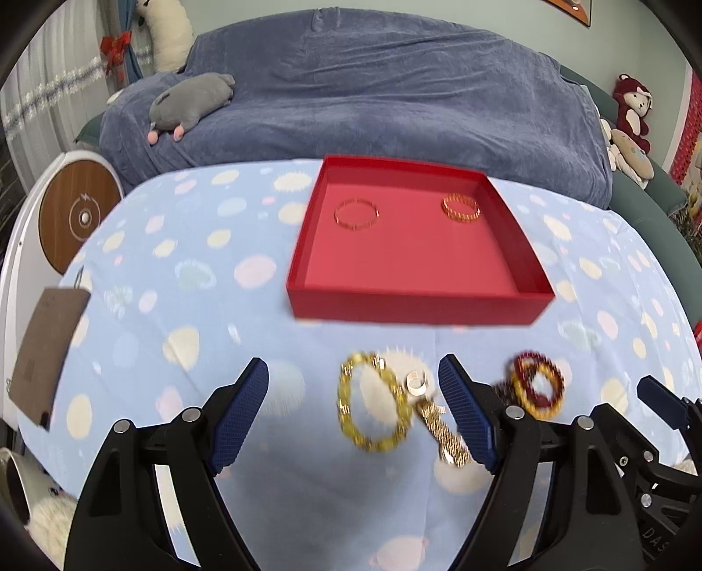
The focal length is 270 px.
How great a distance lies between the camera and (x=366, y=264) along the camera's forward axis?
287 mm

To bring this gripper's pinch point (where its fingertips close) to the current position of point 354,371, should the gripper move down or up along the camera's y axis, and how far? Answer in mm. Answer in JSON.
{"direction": "down", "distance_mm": 35}

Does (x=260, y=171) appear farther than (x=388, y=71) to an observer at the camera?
No

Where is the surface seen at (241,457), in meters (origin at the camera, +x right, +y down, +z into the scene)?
(-0.083, 0.128, 0.160)

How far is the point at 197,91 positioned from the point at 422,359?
3.970 feet

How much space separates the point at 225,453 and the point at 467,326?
0.228 metres

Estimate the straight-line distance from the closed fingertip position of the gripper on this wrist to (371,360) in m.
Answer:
0.092

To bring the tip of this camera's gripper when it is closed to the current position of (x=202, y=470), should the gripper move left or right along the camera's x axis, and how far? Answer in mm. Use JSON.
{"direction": "left", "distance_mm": 37}

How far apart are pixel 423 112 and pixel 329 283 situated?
0.903 metres

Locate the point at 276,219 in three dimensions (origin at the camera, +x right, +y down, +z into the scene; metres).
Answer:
(-0.099, -0.087, 0.337)

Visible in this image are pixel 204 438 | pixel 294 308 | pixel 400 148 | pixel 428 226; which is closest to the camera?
pixel 204 438

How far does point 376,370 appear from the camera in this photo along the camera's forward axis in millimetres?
213

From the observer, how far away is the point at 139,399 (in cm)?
17.5

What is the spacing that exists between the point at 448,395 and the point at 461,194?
363 millimetres

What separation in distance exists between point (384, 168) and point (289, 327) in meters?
0.264

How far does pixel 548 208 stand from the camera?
15.64 inches

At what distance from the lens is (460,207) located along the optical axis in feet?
1.201

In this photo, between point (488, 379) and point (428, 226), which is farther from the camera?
point (428, 226)

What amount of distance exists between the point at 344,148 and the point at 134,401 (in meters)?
0.840

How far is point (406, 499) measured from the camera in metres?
0.145

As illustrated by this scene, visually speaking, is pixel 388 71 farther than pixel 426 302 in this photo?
Yes

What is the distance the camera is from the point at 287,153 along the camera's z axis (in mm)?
790

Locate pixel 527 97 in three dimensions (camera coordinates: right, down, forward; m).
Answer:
(0.855, -0.914, 0.863)

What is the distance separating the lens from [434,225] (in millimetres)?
336

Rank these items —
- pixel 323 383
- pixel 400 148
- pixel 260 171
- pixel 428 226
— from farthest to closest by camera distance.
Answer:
pixel 400 148
pixel 260 171
pixel 428 226
pixel 323 383

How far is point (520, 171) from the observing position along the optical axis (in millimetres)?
787

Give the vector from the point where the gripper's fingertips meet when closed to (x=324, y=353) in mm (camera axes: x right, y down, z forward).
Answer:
(-23, 22, 91)
